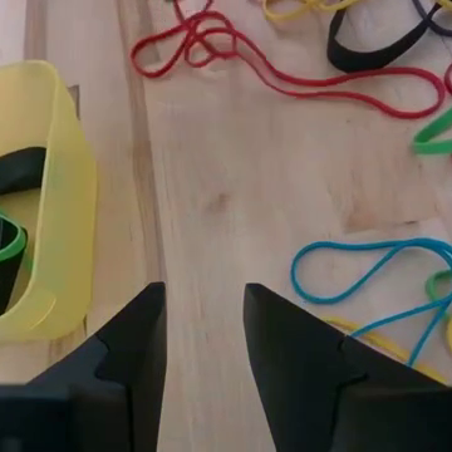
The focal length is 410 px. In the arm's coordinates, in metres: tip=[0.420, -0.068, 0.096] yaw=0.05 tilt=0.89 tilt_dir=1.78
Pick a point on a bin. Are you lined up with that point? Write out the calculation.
Bin: at (72, 188)
Where the gripper would land if lowered straight down: (229, 365)
Gap right in the picture: about -0.063 m
Gap up in the picture: about 0.074 m
Picture right, in the arm's axes = (cos(yaw), sin(yaw)) = (cos(0.05), sin(0.05)) = (0.999, 0.050)
Picture up, in the arm's axes = (-sin(yaw), cos(yaw)) = (-0.050, 0.999)
Move = gap right * picture right + gap up * picture up = -0.063 * (0.999, 0.050) + 0.074 * (-0.050, 0.999) = (-0.067, 0.071) m
Target = tip + move = (0.420, -0.068) + (-0.067, 0.071) = (0.353, 0.003) m
Length of the move = sqrt((-0.067)^2 + 0.071^2) = 0.098 m
Lined up (within 0.02 m)? 0.098 >= 0.02, so no
